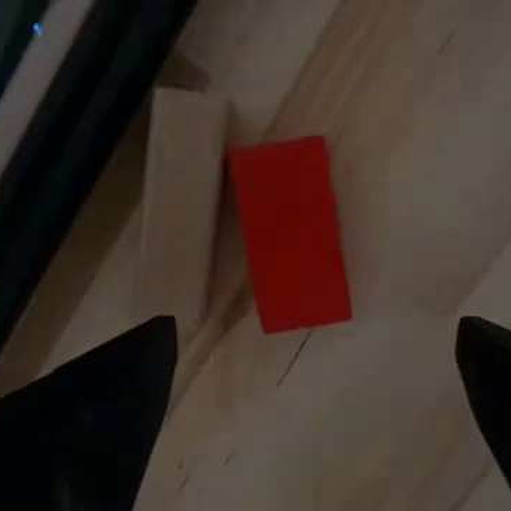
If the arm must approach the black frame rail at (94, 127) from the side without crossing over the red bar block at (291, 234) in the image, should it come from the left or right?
left
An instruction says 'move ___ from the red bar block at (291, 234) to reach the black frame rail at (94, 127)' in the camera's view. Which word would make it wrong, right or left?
right
